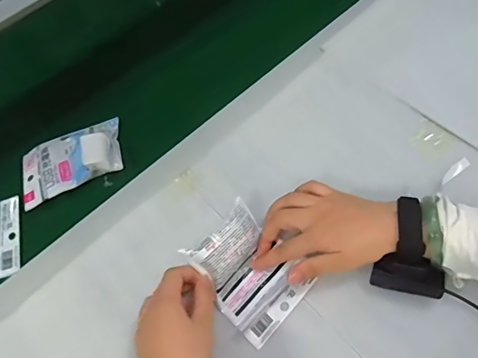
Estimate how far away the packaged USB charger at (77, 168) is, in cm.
56.7
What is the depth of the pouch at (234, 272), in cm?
46.0
